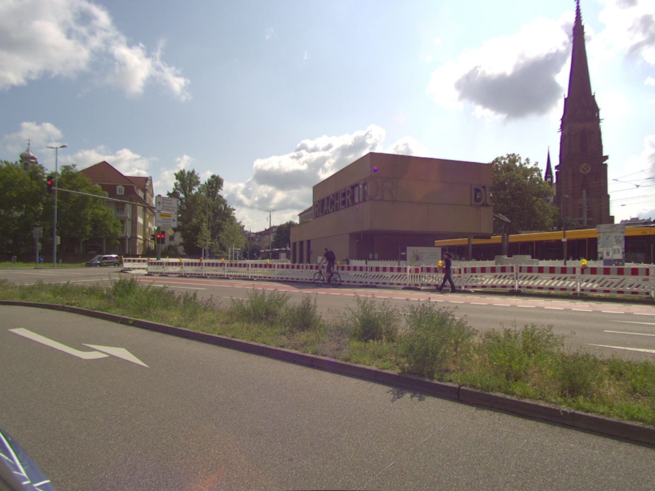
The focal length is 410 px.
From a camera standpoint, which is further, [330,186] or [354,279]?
[330,186]

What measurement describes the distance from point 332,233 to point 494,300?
61.5ft

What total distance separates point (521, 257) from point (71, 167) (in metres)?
83.5

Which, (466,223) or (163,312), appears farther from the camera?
(466,223)

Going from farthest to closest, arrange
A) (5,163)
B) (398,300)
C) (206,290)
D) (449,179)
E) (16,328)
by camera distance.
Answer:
(5,163) → (449,179) → (206,290) → (398,300) → (16,328)

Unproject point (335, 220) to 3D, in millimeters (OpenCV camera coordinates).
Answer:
(593, -1843, 30896)

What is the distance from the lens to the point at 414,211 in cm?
2567

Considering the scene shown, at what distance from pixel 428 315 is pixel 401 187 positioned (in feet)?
52.4

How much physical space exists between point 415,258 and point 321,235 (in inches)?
396

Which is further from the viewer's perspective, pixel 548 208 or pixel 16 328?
pixel 548 208

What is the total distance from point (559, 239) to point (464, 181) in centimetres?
740

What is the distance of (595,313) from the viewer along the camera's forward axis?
10282mm

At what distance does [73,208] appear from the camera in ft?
255

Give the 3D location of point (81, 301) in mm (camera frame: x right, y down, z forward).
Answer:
(-6754, 1497, 11319)

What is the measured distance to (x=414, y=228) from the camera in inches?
1010

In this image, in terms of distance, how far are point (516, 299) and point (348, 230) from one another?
1538cm

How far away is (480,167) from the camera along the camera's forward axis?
27.3 meters

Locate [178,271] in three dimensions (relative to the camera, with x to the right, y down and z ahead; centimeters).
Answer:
(-1281, 221, 3541)

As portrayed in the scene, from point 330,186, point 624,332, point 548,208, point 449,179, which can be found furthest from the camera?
point 548,208

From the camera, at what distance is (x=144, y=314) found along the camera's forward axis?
31.2ft

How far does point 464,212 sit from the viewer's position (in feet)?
87.9

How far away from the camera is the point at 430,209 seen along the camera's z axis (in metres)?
26.0

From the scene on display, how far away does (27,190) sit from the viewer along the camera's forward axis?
7553cm
